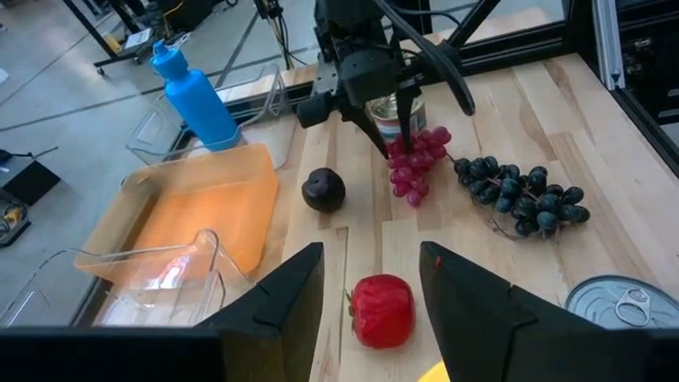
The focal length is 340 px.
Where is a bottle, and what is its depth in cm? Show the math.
Location: (192, 96)
Edges: (176, 108), (209, 83)
Size in the image = √((209 - 176)² + (108 - 83)²) = 41 px
Real size ≈ 6.8 cm
Depth = focal length × real size / size in the image = 340 × 6.8 / 41 = 56.4 cm
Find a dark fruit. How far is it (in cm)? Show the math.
Location: (324, 191)
Edges: (307, 179), (342, 203)
Size in the image = √((342 - 307)² + (203 - 179)²) = 42 px
Real size ≈ 5.6 cm
Depth = focal length × real size / size in the image = 340 × 5.6 / 42 = 45.3 cm
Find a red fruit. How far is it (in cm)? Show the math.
Location: (380, 298)
Edges: (377, 275), (387, 347)
Size in the image = √((387 - 377)² + (347 - 275)²) = 73 px
Real size ≈ 6.5 cm
Depth = focal length × real size / size in the image = 340 × 6.5 / 73 = 30.3 cm
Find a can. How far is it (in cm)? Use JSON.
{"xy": [616, 301], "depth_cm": 27.8}
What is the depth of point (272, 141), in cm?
55.9
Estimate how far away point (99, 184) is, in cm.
242.6
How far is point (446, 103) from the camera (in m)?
0.553
